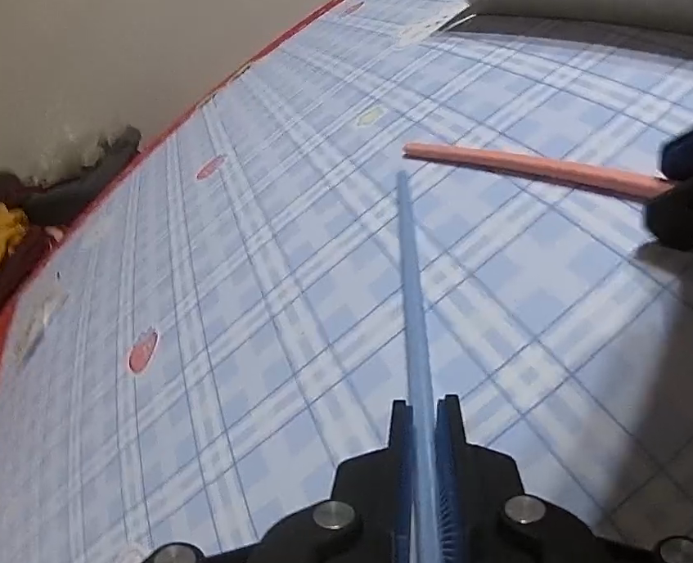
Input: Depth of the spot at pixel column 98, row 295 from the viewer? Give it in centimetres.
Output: 34.6
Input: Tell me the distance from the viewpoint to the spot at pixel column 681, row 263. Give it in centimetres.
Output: 11.6
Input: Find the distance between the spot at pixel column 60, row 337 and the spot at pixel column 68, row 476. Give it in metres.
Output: 0.155
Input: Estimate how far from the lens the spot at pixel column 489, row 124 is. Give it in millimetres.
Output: 202
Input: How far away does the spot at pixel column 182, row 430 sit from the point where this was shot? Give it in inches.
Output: 7.7
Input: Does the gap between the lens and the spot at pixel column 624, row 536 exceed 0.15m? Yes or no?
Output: No.
